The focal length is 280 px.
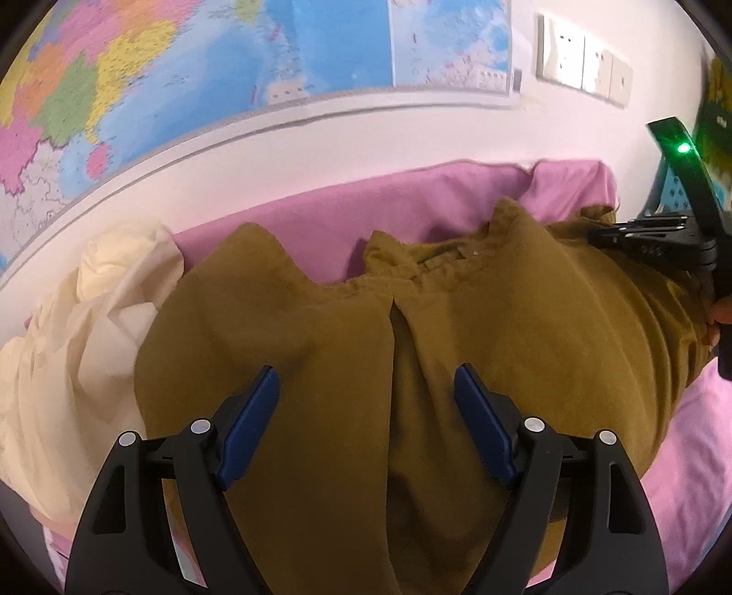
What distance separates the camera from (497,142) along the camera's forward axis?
24.1 cm

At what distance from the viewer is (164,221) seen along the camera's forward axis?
199 mm

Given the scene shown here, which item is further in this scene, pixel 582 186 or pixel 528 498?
pixel 582 186

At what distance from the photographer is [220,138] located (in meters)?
0.17

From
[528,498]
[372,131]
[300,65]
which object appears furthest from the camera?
[372,131]

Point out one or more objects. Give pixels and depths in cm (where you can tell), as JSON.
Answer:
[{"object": "coloured map", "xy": [182, 68]}, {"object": "pink bed sheet", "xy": [320, 228], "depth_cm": 23.8}, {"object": "large mustard-brown garment", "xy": [411, 320]}]

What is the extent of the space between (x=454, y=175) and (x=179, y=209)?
10.04 inches

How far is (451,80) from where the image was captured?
183mm

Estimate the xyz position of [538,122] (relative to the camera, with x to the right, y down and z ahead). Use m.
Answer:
(0.193, -0.197, 0.229)

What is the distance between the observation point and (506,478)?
0.06 m

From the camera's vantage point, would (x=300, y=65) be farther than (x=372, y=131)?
No

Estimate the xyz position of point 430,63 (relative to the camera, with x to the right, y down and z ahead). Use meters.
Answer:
(0.052, -0.192, 0.168)

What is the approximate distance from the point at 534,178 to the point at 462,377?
0.905ft

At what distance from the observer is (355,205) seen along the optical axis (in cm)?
23.7

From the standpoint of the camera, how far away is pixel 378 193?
0.24 meters

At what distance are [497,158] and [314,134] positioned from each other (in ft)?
0.64

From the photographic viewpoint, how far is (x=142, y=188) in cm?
16.8

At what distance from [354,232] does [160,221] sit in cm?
18.2
